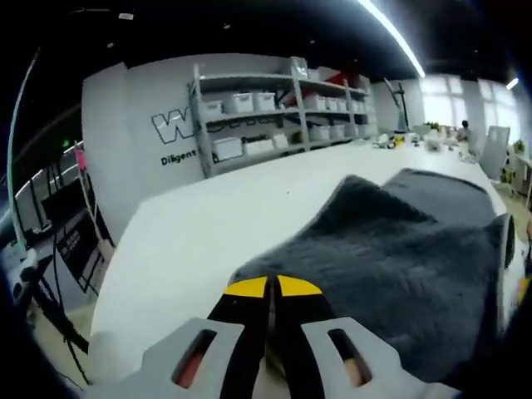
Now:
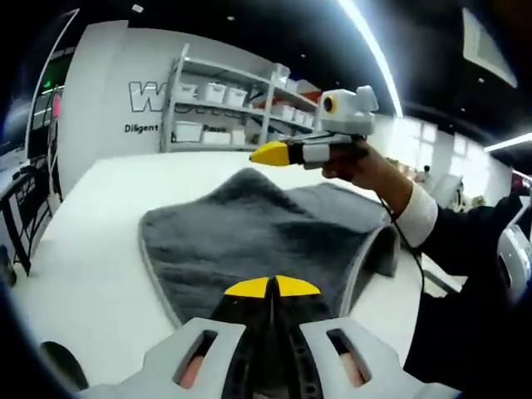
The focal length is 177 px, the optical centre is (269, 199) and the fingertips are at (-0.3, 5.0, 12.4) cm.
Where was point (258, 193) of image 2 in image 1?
[375, 208]
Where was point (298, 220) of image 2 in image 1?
[430, 232]
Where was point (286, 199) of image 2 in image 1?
[406, 206]
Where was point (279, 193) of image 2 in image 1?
[396, 201]
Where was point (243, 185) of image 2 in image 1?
[355, 203]
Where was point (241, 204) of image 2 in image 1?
[356, 228]
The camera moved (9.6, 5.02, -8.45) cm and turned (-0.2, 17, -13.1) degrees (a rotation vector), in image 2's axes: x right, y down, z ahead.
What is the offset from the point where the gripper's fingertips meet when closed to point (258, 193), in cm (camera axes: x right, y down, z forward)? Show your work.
Match in image 1: (375, 208)
Lens distortion: too large to triangulate
Estimated depth ≈ 34.5 cm
Right of the camera = (x − centre x) × depth / focal length = (258 − 269) × 34.5 / 177 = -2.1 cm
Down from the camera = (y − centre y) × depth / focal length = (193 − 199) × 34.5 / 177 = -1.2 cm
From the fingertips = (right, down, depth) − fingertips = (-2.1, -1.2, 34.5) − (-0.3, 5.0, 12.4) = (-1.8, -6.2, 22.1) cm
Would closing now pinch that exact spot? no
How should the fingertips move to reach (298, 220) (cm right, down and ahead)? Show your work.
Match in image 1: (430, 232)
Lens distortion: too large to triangulate
Estimated depth ≈ 30.9 cm
Right of the camera = (x − centre x) × depth / focal length = (298 − 269) × 30.9 / 177 = 5.1 cm
Down from the camera = (y − centre y) × depth / focal length = (220 − 199) × 30.9 / 177 = 3.7 cm
From the fingertips = (right, down, depth) − fingertips = (5.1, 3.7, 30.9) − (-0.3, 5.0, 12.4) = (5.4, -1.3, 18.5) cm
Would closing now pinch that exact spot? no
